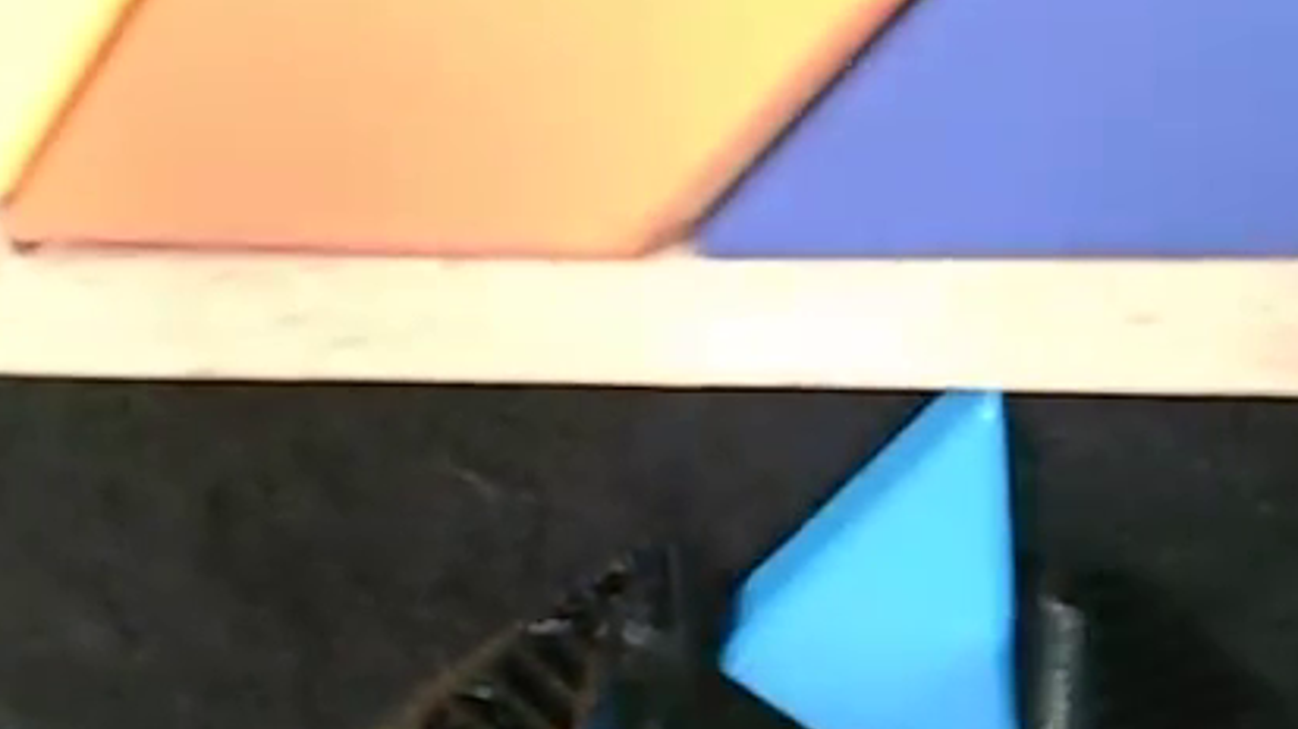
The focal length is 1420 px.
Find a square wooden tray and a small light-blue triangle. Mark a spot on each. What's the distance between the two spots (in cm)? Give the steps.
Square wooden tray: pixel (737, 322), depth ≈ 11.7 cm
Small light-blue triangle: pixel (903, 626), depth ≈ 12.8 cm
Difference in the image plane ≈ 3.1 cm
Depth difference = 12.8 − 11.7 = 1.1 cm
Total distance = √(difference in the image plane² + depth difference²) = √(3.1² + 1.1²) = 3.3 cm
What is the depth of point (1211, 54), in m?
0.101
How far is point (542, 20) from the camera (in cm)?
10.5
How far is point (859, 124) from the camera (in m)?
0.107
